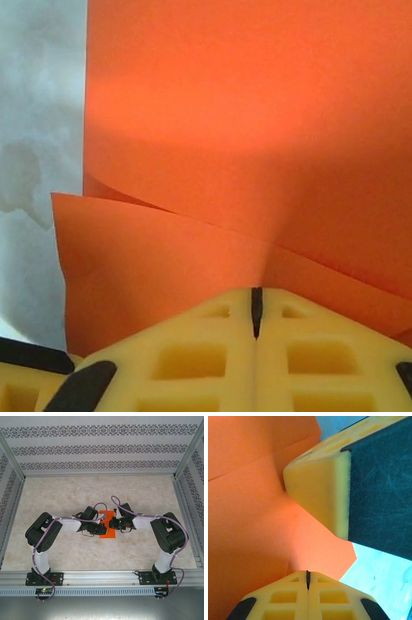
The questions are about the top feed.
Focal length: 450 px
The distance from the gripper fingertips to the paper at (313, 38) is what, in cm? roughly 6 centimeters
